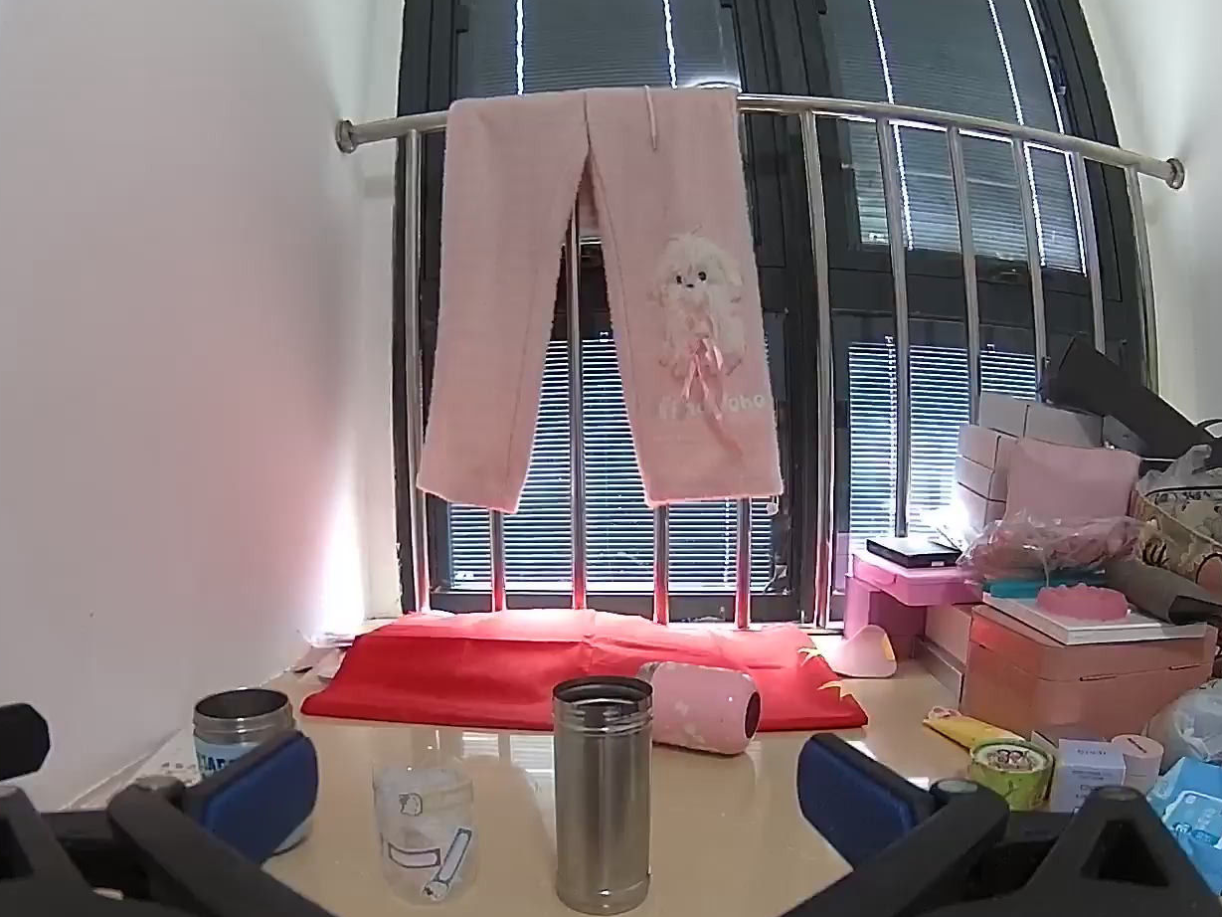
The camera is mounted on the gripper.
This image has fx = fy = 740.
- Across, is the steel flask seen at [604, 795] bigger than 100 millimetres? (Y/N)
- N
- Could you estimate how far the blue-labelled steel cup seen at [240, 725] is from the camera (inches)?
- About 18.8 inches from the camera.
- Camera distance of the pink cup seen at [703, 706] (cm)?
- That's 69.1 centimetres.
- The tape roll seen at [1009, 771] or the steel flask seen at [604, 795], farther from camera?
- The tape roll sits farther back.
